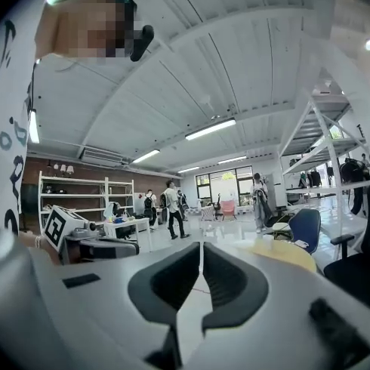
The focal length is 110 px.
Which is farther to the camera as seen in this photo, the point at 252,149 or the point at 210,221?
the point at 210,221

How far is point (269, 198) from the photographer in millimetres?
4479

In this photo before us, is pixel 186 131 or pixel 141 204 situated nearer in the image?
pixel 186 131

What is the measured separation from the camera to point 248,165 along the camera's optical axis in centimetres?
477.3

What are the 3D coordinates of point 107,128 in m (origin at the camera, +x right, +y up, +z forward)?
(-1.972, 1.398, 2.446)

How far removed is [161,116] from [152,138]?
1.00 meters

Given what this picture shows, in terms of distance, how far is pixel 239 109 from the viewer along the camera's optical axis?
2.12 m

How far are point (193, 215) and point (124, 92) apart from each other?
3.31 meters

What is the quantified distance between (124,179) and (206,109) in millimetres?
4233

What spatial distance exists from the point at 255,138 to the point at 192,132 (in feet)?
8.21

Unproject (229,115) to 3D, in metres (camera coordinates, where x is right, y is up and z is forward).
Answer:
(1.007, 1.686, 2.337)

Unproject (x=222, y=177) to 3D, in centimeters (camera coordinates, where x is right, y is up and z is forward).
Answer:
(173.8, 37.8, 510.3)

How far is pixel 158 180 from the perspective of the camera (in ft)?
20.01

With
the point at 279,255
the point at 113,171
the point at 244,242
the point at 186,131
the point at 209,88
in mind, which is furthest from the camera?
the point at 113,171

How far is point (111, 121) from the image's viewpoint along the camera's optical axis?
7.471 feet

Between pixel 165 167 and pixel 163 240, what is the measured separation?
10.882 ft

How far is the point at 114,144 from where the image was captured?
10.789 ft

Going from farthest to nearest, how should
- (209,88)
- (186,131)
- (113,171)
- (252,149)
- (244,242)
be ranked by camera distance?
1. (113,171)
2. (252,149)
3. (186,131)
4. (209,88)
5. (244,242)

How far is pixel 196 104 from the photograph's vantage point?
6.765ft

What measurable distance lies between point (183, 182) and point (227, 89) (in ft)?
13.90

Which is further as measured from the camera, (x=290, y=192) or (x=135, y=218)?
(x=135, y=218)

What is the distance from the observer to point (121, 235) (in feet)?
8.29

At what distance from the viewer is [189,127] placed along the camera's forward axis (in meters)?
2.85
